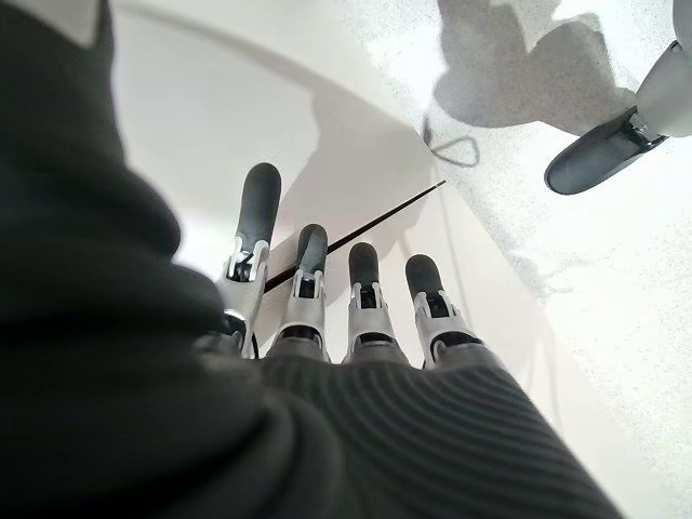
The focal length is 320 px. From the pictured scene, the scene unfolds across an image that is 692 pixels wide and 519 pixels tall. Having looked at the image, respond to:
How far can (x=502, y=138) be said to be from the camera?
1.518 feet

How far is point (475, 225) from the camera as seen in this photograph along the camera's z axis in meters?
0.423

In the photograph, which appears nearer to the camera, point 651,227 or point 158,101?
point 158,101

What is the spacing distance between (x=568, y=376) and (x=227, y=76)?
0.457 metres

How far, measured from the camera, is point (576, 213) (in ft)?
1.452

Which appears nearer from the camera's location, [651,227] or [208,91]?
[208,91]

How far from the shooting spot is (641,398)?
45.6 centimetres

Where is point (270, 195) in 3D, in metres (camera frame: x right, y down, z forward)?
(-0.018, -0.026, 0.124)

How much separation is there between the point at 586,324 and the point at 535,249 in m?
0.133

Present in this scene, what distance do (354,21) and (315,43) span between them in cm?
24.2

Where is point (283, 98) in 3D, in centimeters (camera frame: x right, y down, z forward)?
(-2.4, -11.7, 23.0)

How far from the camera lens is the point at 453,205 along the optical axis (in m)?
0.398

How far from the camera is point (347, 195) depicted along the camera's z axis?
0.228 meters

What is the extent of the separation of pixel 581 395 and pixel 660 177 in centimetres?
28.8

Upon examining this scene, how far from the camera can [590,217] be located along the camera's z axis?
43.6 centimetres

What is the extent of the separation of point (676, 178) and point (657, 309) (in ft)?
0.567

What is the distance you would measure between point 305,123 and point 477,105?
35.7 cm

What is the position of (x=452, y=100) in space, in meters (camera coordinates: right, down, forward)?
(0.202, -0.243, 0.481)

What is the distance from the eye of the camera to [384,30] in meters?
0.501

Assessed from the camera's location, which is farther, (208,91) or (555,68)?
(555,68)

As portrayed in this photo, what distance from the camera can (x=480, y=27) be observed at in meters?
0.440
